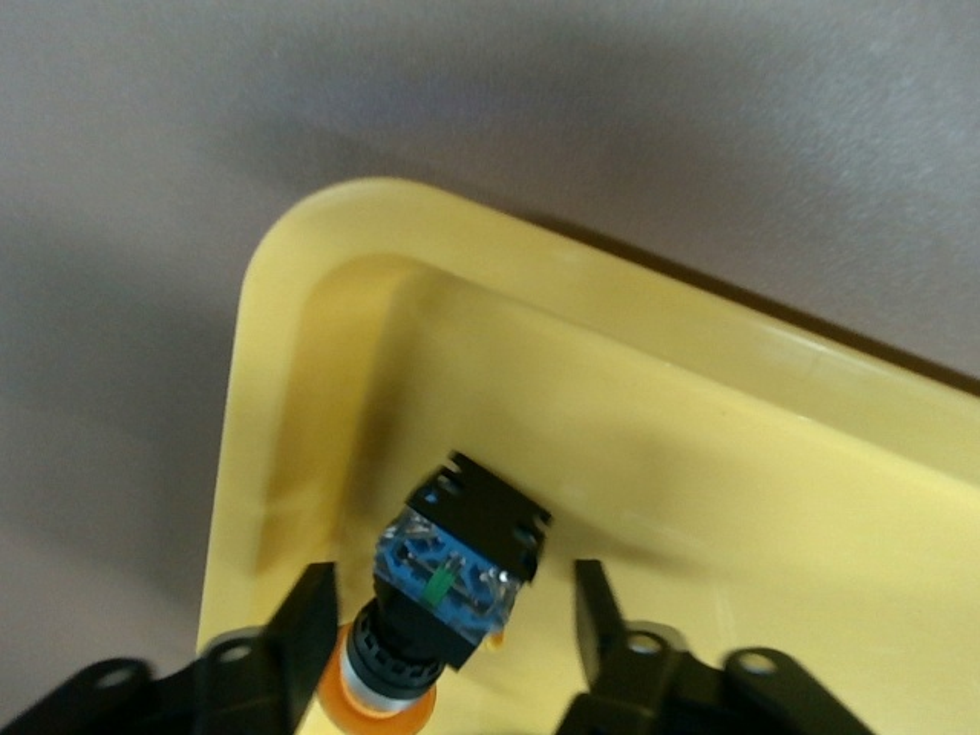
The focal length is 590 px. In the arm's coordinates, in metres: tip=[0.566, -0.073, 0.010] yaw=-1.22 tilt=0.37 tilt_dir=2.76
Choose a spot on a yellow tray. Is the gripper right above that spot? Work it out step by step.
Yellow tray: pixel (770, 486)
Spot straight below the gripper: (454, 585)
Gap right in the image ~ 0.080 m
Gap up in the image ~ 0.032 m
Image right, in the arm's axes = (cos(yaw), sin(yaw)) = (cos(-1.22), sin(-1.22)) = (0.344, -0.939)
Image up, in the arm's axes = (-sin(yaw), cos(yaw)) = (0.939, 0.344)
Move = gap right * image right + gap up * image up = 0.080 * (0.344, -0.939) + 0.032 * (0.939, 0.344) = (0.058, -0.064) m
New position = tip + move = (0.566, -0.073) + (0.058, -0.064) = (0.624, -0.137) m
Distance to move = sqrt(0.058**2 + (-0.064)**2) = 0.086 m
Lined up (within 0.02 m)? 0.086 >= 0.02, so no
